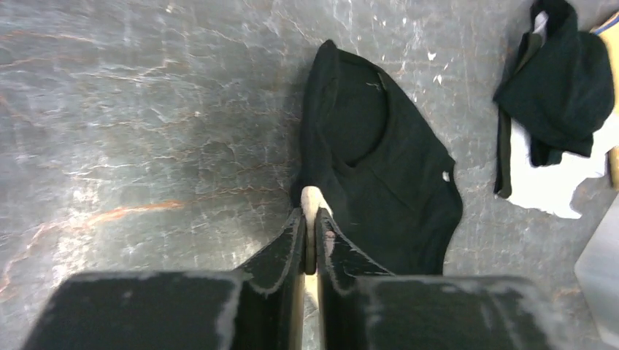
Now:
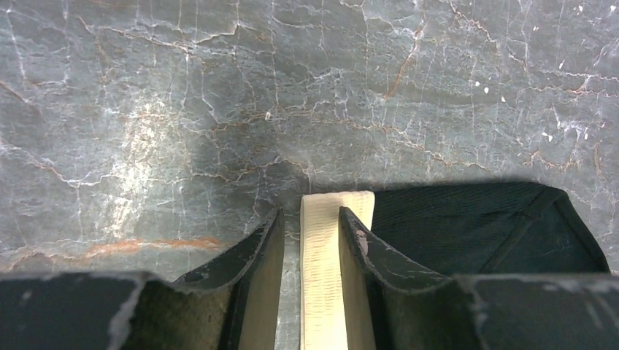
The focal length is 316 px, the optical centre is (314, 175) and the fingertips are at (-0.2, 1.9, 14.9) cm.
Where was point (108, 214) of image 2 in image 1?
[100, 192]
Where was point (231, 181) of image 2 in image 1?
[180, 159]
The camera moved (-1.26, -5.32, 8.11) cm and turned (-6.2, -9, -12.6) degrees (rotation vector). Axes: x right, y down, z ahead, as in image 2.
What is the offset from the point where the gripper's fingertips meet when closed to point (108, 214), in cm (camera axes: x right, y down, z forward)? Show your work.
Match in image 1: (100, 192)
Lens distortion: small
With the camera's turn undone = (100, 192) rotated by (6.2, 9, 12.6) degrees = (169, 120)
Disparity in y = 120 - 214 = -94 px
Pixels from centre = 120 - 175 = -55 px
Depth = (focal length * move down - pixels from centre * move ahead) / disparity = (316 * (-5.32) - (-55) * 8.11) / (-94) = (-1681.12 - (-446.05)) / (-94) = -1235.07 / (-94) = 13.1 cm
Right of the camera = (x - centre x) * depth / focal length = (108 - 314) * 13.1 / 316 = -8.5 cm
Down from the camera = (y - centre y) * depth / focal length = (214 - 175) * 13.1 / 316 = 1.6 cm
Offset = (right, down, depth) - fingertips = (-8.5, 1.6, 13.1) - (-0.2, 1.9, 14.9) = (-8.3, -0.3, -1.8) cm
Is that point where the fingertips would close? no
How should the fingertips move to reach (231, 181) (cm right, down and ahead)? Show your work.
Match in image 1: (180, 159)
Lens distortion: small
With the camera's turn undone = (180, 159) rotated by (6.2, 9, 12.6) degrees = (243, 104)
Disparity in y = 104 - 181 = -77 px
Pixels from centre = 104 - 175 = -71 px
Depth = (focal length * move down - pixels from centre * move ahead) / disparity = (316 * (-5.32) - (-71) * 8.11) / (-77) = (-1681.12 - (-575.81)) / (-77) = -1105.31 / (-77) = 14.4 cm
Right of the camera = (x - centre x) * depth / focal length = (231 - 314) * 14.4 / 316 = -3.8 cm
Down from the camera = (y - centre y) * depth / focal length = (181 - 175) * 14.4 / 316 = 0.3 cm
Offset = (right, down, depth) - fingertips = (-3.8, 0.3, 14.4) - (-0.2, 1.9, 14.9) = (-3.6, -1.6, -0.5) cm
Is that point where the fingertips would close? maybe
